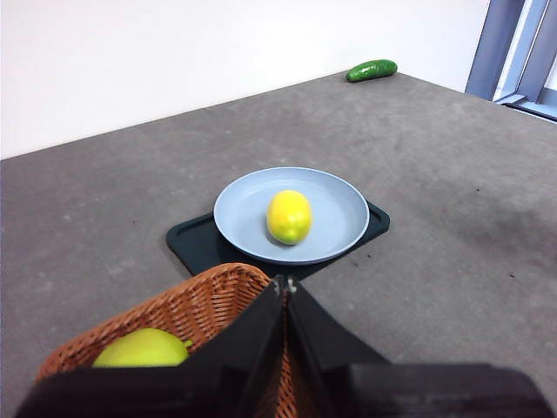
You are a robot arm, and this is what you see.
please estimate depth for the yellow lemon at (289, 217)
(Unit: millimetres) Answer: It's about 463 mm away.
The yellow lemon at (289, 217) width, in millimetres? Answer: Best guess: 55 mm.
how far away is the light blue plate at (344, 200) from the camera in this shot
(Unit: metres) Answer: The camera is 0.561 m from the light blue plate at (344, 200).
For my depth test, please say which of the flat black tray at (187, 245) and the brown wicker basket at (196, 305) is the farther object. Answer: The farther one is the flat black tray.
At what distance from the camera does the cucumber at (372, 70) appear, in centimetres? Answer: The depth is 103.2 cm.
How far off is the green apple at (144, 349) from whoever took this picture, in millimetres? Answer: 285 mm, roughly.
